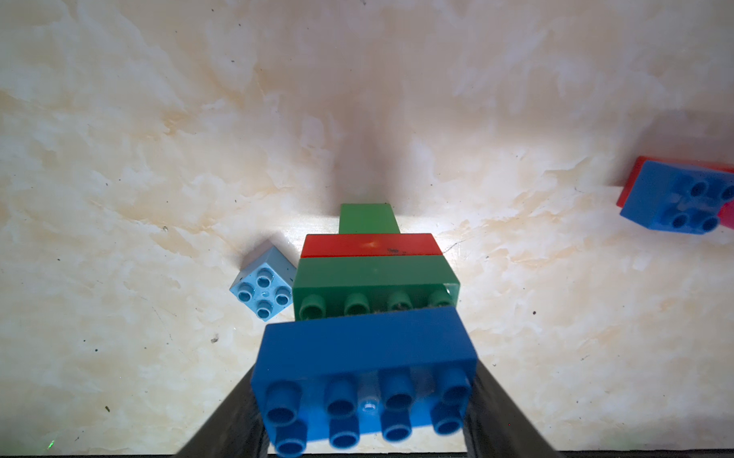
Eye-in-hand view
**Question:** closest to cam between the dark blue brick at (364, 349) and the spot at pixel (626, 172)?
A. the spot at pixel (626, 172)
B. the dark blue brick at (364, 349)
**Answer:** B

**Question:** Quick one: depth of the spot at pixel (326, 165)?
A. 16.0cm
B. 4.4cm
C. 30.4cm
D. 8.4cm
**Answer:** A

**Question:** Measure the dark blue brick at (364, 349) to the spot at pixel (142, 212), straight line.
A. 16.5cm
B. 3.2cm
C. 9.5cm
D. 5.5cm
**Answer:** A

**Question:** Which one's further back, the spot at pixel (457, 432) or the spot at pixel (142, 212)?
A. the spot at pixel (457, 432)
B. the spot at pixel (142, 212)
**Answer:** B

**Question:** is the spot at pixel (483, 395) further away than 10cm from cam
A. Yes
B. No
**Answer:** B

